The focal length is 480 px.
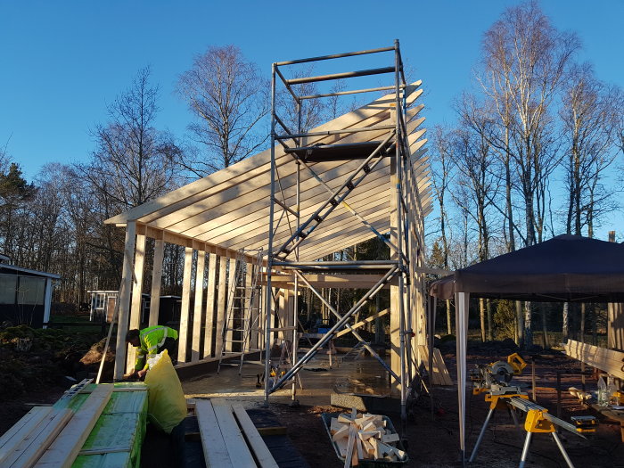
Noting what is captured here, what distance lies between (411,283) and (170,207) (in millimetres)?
4654

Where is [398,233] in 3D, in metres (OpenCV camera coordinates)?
(1.32, -0.01, 7.24)

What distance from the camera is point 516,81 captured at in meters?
20.6

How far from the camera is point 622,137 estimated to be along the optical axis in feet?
74.1

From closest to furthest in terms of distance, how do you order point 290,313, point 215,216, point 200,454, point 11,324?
point 200,454, point 215,216, point 11,324, point 290,313

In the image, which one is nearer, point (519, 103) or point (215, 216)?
point (215, 216)

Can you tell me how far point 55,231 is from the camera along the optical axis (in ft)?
114

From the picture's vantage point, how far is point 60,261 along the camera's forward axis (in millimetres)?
35500

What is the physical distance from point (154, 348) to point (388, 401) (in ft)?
11.1

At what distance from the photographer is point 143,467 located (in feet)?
15.1

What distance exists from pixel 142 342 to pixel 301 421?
8.29 ft

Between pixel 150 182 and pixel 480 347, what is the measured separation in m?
16.6

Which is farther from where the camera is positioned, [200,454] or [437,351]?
[437,351]

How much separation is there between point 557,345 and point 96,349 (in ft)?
60.1

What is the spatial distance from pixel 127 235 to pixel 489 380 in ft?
22.4

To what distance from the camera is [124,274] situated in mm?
8578

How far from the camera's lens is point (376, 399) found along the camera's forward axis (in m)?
6.90

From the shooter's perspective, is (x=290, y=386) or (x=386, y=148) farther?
(x=290, y=386)

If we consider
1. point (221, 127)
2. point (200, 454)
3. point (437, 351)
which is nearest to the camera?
point (200, 454)

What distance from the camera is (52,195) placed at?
114ft

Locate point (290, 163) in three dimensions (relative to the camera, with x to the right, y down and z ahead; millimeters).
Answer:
(-398, -1283, 8680)

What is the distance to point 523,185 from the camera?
20.2 m

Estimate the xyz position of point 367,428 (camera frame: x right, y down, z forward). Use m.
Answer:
(0.49, 1.71, 4.20)
